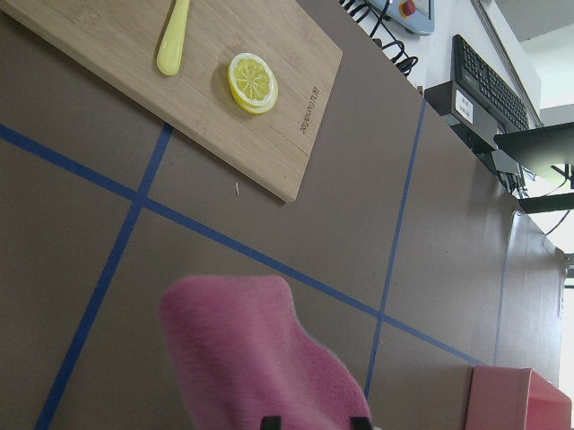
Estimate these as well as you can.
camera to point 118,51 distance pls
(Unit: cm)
37.2
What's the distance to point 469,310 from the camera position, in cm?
79.1
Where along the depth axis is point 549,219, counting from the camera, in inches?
44.9
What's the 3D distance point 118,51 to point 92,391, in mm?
296
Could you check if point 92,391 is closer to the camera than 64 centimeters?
Yes.
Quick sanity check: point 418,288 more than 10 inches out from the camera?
Yes.
